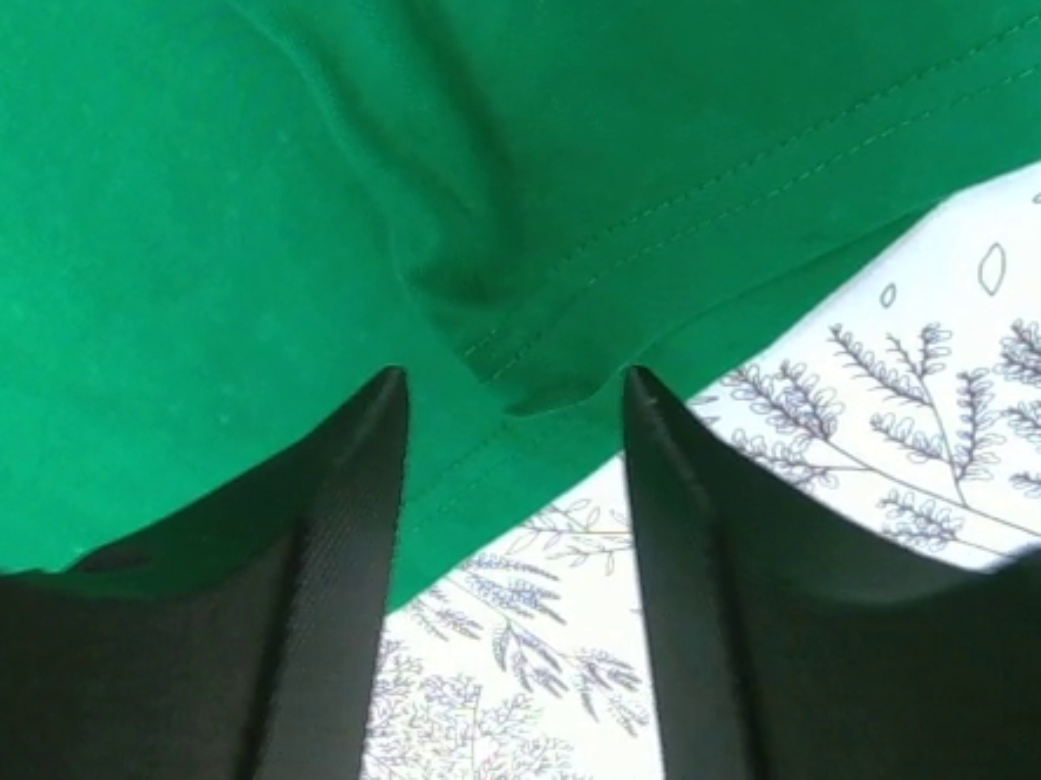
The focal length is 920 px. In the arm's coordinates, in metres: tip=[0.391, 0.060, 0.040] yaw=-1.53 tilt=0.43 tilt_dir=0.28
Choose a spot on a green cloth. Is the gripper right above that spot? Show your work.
Green cloth: pixel (252, 50)
Where the gripper would land: (524, 329)
Gap right in the picture ≈ -0.047 m
Gap up in the picture ≈ 0.048 m
Picture right, in the arm's axes = (cos(yaw), sin(yaw)) = (cos(-1.53), sin(-1.53)) = (0.041, -0.999)
Picture up, in the arm's axes = (-sin(yaw), cos(yaw)) = (0.999, 0.041)
Move = gap right · picture right + gap up · picture up = -0.047 · (0.041, -0.999) + 0.048 · (0.999, 0.041) = (0.046, 0.049) m
Target = tip + move = (0.391, 0.060) + (0.046, 0.049) = (0.437, 0.109) m
Distance to move = √(0.046² + 0.049²) = 0.067 m
Lined up (within 0.02 m)? 0.067 ≥ 0.02, so no
